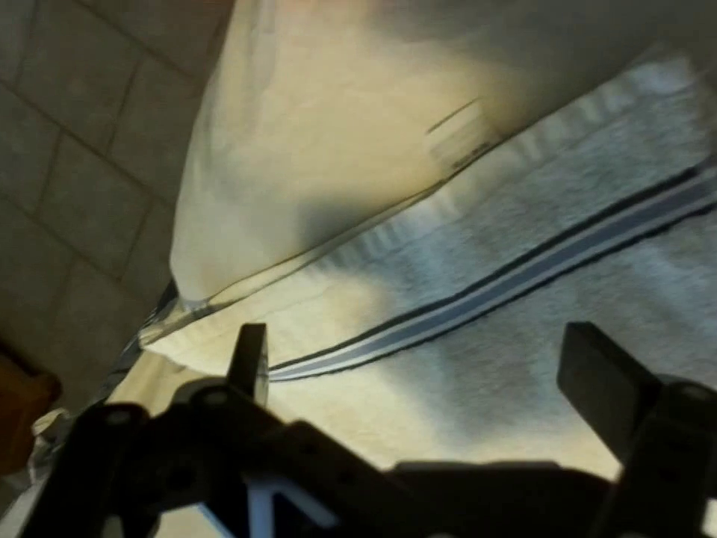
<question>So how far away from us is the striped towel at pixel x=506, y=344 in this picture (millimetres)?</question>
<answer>approx. 247 millimeters</answer>
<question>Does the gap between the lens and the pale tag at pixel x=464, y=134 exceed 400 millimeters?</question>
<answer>no</answer>
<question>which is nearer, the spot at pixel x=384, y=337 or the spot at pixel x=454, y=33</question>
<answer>the spot at pixel x=454, y=33</answer>
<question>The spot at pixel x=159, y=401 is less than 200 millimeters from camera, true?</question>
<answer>no</answer>
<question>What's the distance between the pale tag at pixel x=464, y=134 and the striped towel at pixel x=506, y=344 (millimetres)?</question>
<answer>approx. 93 millimeters</answer>
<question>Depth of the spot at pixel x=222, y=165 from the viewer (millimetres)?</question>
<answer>approx. 280 millimeters</answer>
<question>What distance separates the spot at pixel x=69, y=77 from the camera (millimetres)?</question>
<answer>approx. 1328 millimeters</answer>
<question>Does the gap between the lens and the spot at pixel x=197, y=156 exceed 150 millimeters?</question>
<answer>yes</answer>
